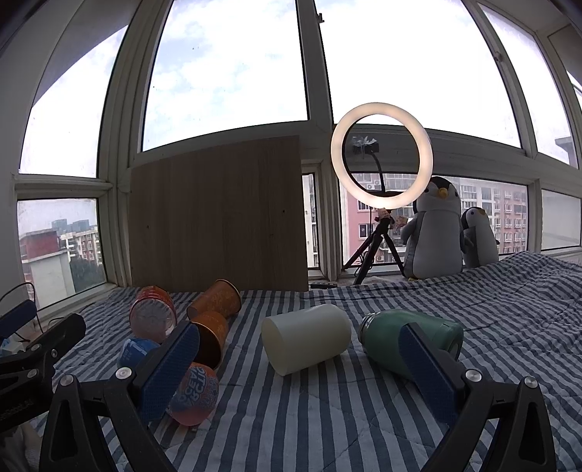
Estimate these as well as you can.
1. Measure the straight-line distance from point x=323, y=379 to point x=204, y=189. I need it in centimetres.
About 55.3 cm, straight-line.
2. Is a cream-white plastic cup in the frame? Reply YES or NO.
YES
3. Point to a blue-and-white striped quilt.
x=374, y=423
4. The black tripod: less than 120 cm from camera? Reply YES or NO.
YES
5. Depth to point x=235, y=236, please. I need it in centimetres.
60.3 cm from the camera.
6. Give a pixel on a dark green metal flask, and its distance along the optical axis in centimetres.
x=389, y=334, 22.8 cm
